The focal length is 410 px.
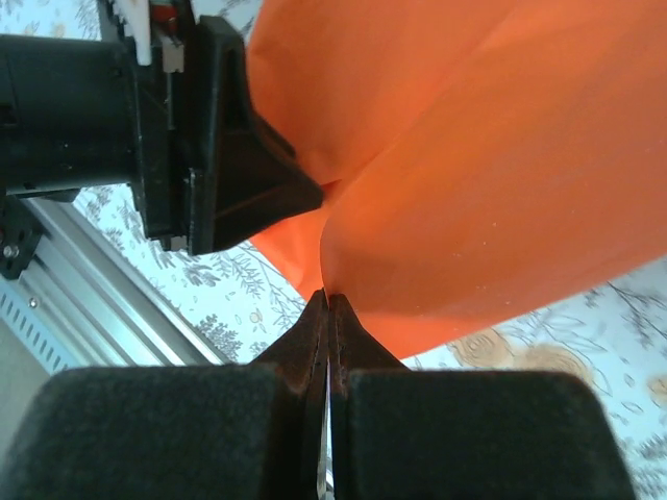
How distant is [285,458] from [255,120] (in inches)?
5.57

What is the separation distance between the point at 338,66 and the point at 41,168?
0.16m

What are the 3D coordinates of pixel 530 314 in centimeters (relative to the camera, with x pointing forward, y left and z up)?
(22.8, -10.9, -3.7)

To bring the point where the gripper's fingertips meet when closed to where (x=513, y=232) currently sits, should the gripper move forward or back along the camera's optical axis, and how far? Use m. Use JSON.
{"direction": "forward", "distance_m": 0.053}

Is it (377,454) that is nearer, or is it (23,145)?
(377,454)

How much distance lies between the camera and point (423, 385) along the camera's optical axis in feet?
0.11

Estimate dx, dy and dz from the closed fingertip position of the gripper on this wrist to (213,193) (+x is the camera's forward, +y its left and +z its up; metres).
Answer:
(0.020, 0.049, 0.042)

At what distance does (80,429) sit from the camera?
0.103 feet

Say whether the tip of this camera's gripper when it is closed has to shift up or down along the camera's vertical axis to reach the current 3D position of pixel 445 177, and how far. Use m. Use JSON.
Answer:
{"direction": "up", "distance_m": 0.053}

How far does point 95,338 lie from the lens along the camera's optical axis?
36.3cm

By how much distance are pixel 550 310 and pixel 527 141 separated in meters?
0.10

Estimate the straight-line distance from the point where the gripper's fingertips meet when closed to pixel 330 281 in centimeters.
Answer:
0.7

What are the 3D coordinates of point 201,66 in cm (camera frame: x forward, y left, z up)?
(14.0, 4.6, 6.3)

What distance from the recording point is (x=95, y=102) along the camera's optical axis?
144 millimetres

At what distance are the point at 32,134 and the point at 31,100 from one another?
11 millimetres

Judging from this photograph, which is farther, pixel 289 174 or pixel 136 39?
pixel 289 174

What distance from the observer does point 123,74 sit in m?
0.14

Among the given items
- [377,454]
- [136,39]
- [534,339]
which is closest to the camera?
[377,454]

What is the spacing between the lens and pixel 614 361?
0.21 metres

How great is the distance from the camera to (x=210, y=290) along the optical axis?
30.8 cm

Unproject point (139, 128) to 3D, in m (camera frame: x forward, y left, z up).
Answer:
(0.144, 0.070, 0.043)

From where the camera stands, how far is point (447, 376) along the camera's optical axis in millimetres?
34

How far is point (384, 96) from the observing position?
0.757 feet

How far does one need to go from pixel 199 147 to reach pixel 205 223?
0.04 meters

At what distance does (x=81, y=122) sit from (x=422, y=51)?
16.9 centimetres

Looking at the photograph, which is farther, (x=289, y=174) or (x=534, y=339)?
(x=534, y=339)

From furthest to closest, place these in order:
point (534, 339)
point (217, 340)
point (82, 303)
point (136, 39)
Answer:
1. point (82, 303)
2. point (217, 340)
3. point (534, 339)
4. point (136, 39)
